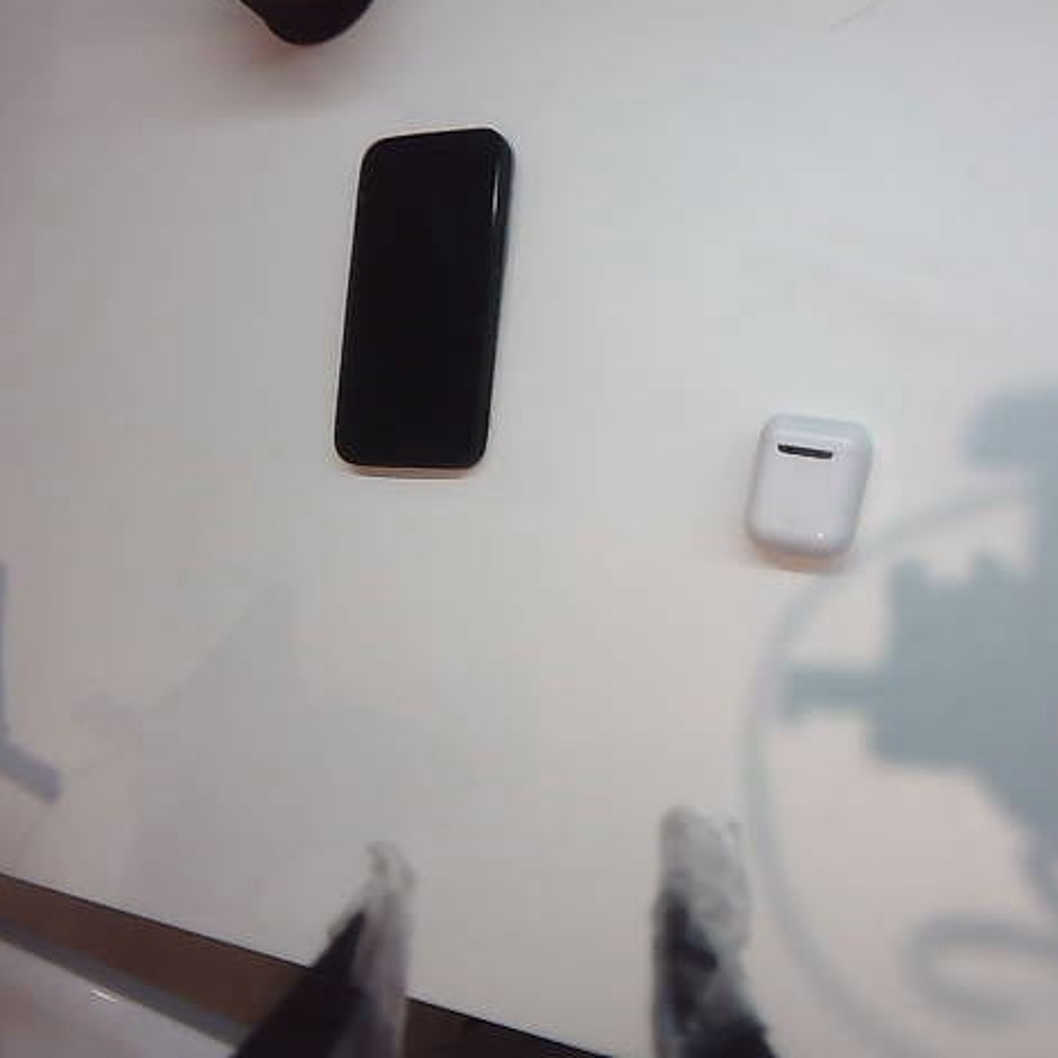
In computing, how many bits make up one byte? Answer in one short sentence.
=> One byte is made up of eight bits.
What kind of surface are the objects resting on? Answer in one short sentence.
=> They are resting on a smooth, white, slightly shiny surface.
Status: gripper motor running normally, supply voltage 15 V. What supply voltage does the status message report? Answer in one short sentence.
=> The reported supply voltage is 15 V.
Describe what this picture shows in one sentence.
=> A black smartphone and a small white earbud case lie apart on a white surface, with two gripper fingers reaching in from the bottom and soft shadows on the right.
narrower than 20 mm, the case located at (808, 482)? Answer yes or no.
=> no
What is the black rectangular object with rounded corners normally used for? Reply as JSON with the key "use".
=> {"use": "making calls, sending messages and running apps"}
